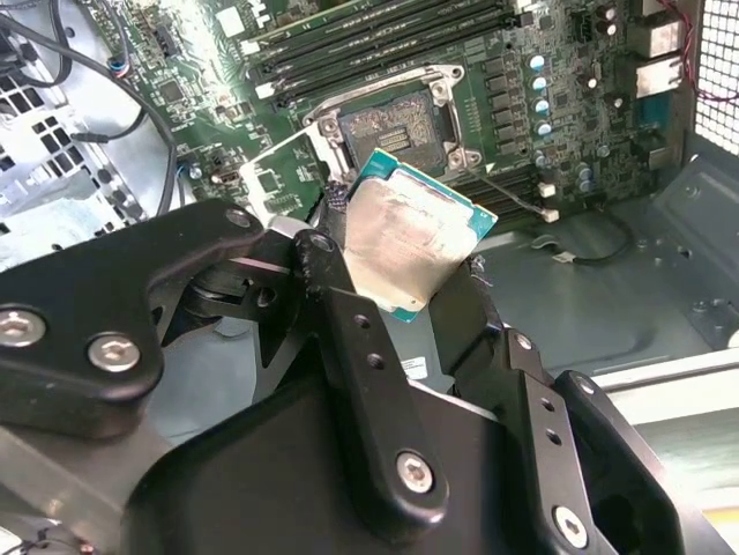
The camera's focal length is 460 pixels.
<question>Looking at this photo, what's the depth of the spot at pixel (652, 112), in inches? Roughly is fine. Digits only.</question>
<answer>11</answer>
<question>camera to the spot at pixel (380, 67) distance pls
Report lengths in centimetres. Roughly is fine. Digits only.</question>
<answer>27</answer>
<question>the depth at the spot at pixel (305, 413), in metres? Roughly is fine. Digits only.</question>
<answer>0.07</answer>
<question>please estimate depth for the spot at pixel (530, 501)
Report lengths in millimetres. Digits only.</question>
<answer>69</answer>
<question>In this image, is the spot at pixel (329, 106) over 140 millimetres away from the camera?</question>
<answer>yes</answer>
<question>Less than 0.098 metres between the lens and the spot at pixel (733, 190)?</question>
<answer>no</answer>
